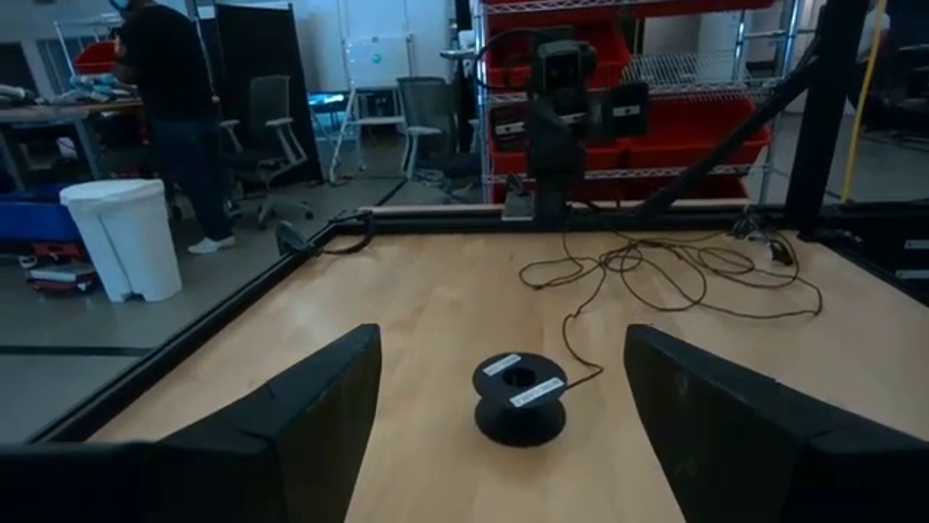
Where is the small round black spool left-right relative to the gripper fingers, and how far in cm? Roughly is fine.
3 cm right
How far ahead, along the approach direction, is the small round black spool from the gripper fingers in cm? Roughly is fine.
approximately 18 cm
